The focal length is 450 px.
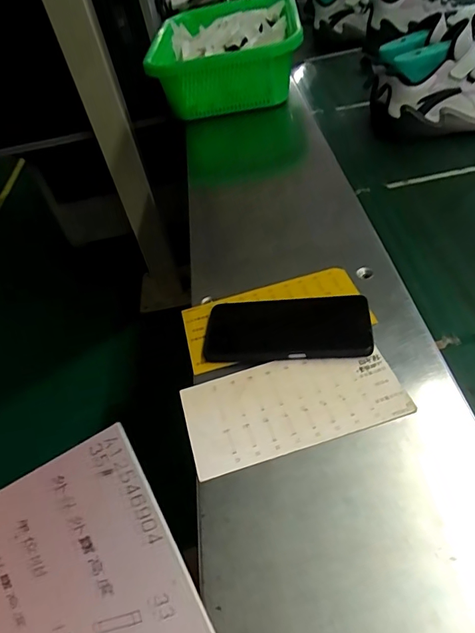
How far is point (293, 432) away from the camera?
15.03 inches

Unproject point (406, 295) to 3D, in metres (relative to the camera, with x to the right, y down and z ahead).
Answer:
(0.179, -0.021, 0.475)

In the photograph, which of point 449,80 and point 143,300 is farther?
point 143,300

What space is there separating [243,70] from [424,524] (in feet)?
2.523

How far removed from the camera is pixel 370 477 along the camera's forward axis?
343 mm

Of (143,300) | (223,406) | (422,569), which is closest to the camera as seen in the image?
(422,569)

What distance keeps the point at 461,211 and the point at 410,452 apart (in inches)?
15.94

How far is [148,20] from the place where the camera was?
1.552m

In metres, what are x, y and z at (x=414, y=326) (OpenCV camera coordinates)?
(0.174, 0.010, 0.441)

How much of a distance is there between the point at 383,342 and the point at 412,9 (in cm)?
84.3

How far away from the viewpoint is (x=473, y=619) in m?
0.271

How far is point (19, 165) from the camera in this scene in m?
2.136

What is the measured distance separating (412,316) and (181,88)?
65.1cm

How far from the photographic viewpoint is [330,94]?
3.631 ft

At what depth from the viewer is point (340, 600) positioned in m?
0.290

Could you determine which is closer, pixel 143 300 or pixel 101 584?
pixel 101 584

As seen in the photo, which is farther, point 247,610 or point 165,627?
point 247,610

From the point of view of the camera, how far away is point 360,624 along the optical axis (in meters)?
0.279

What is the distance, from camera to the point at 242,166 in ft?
2.693

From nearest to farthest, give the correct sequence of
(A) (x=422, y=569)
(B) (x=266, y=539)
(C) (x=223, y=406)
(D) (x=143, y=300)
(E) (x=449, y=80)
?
1. (A) (x=422, y=569)
2. (B) (x=266, y=539)
3. (C) (x=223, y=406)
4. (E) (x=449, y=80)
5. (D) (x=143, y=300)

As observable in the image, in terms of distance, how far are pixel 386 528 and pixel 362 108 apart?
2.598 feet

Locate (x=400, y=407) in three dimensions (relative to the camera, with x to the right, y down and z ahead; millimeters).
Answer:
(140, 79, 382)

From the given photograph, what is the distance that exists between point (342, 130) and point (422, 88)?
0.673ft
